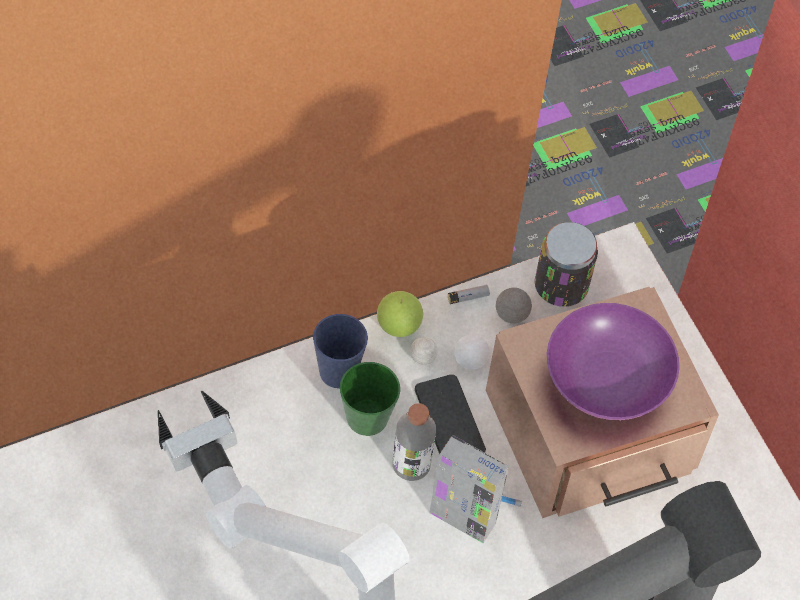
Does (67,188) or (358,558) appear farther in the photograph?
(67,188)

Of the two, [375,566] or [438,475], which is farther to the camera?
[438,475]

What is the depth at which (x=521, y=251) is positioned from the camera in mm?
4139

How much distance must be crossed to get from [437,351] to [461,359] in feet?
0.138

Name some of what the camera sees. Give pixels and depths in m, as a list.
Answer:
- bottle (414, 443): 3.065 m
- box (468, 488): 3.005 m

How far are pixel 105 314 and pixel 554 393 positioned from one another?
0.936m

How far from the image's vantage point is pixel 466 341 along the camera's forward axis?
10.617 ft

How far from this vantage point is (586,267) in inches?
128.07

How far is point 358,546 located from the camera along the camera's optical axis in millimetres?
2660

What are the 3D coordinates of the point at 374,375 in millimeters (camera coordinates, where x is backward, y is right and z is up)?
(-3180, -39, -114)

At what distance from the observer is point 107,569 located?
3.062 meters

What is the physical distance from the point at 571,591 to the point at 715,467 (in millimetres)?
699

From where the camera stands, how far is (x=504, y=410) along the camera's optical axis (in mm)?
3180

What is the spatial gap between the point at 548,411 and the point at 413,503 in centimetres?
26.2

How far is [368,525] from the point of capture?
3.123m

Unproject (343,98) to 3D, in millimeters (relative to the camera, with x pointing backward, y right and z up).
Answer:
(-3397, -91, 325)

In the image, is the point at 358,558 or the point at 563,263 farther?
the point at 563,263

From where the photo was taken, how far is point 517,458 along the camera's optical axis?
10.452ft
